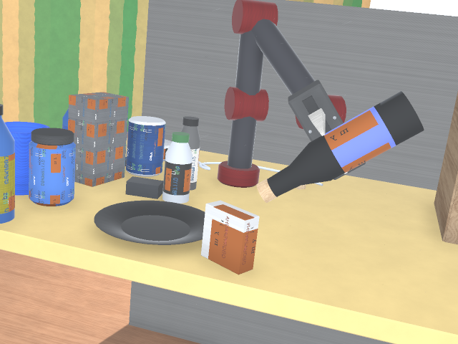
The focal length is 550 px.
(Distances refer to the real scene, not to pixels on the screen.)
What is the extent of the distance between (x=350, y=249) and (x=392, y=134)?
214 millimetres

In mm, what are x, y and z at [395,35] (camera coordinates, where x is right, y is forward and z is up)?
(394, 1299, 323)

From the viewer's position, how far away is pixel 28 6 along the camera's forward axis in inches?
150.69

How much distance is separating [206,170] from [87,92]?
10.539ft

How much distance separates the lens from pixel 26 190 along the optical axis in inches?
36.26

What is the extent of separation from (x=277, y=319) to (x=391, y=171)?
532 millimetres

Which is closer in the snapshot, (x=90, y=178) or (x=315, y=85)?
(x=315, y=85)

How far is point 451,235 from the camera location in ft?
2.977

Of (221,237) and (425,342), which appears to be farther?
(221,237)

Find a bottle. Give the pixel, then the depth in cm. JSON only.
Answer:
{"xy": [177, 169], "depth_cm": 94.3}

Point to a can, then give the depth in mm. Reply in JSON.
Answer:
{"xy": [145, 145], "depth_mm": 1076}

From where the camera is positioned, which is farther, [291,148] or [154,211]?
[291,148]

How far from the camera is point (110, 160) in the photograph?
3.375ft

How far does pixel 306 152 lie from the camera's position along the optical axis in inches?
29.18

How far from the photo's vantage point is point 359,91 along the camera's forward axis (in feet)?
4.433

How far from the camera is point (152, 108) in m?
1.517

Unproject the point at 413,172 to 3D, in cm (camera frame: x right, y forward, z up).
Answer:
(45.8, 135.9, -0.1)

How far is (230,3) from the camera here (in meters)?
1.391

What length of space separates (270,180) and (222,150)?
0.729 metres
